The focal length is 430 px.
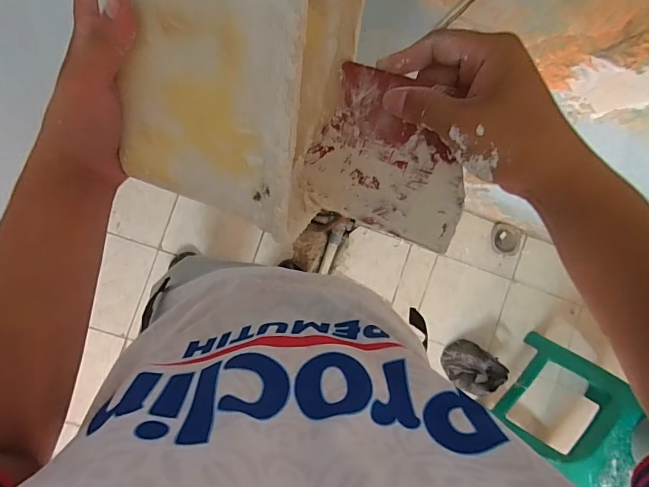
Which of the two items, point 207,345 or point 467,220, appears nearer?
point 207,345

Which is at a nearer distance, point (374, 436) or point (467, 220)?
point (374, 436)

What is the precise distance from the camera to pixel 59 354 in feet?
1.04

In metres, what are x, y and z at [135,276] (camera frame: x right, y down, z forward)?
(-0.584, 0.103, 1.329)

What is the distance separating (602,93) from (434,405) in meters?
0.57

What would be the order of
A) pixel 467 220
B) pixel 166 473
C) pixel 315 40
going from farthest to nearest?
pixel 467 220 > pixel 315 40 > pixel 166 473

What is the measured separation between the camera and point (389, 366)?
0.31 metres

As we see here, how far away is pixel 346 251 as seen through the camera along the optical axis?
1447mm

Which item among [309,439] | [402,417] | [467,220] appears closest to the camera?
[309,439]

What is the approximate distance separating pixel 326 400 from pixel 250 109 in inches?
7.16

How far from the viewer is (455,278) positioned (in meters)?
1.53

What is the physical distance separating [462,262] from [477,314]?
0.19m

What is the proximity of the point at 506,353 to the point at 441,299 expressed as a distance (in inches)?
12.14

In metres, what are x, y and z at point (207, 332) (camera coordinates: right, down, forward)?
(-0.093, 0.070, 0.340)

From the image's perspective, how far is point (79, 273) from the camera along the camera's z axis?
31.7 cm

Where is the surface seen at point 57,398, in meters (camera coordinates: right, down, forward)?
(-0.203, 0.117, 0.326)

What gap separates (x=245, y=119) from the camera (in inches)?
10.02

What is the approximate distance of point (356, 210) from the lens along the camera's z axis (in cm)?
32.5

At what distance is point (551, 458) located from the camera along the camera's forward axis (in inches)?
46.20

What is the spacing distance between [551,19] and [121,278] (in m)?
1.26

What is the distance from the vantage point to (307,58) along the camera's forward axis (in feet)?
1.03

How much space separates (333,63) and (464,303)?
4.507 feet

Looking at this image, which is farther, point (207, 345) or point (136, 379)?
point (207, 345)
